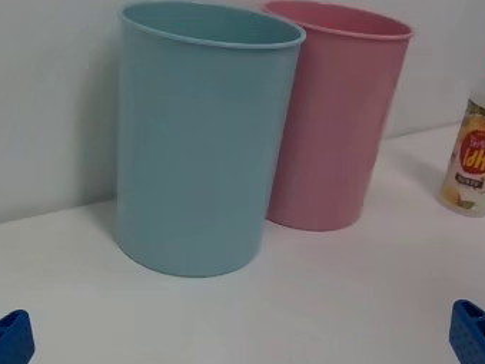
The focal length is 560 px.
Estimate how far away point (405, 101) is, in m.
0.87
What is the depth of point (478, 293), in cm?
52.3
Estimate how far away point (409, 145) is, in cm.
86.5
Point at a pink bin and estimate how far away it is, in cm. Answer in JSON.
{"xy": [345, 82], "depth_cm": 52.6}
